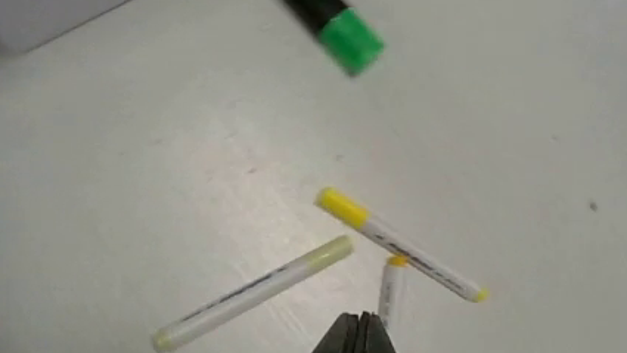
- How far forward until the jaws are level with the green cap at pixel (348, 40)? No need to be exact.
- 10 inches
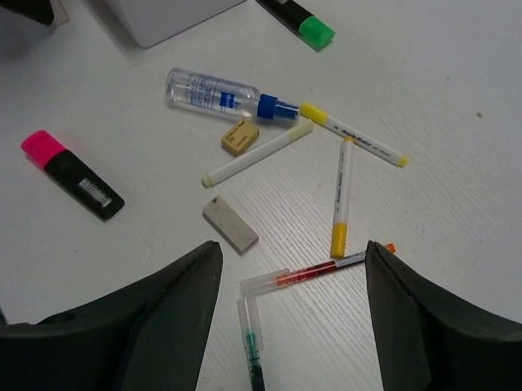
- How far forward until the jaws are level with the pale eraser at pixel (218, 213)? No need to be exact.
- 5 inches
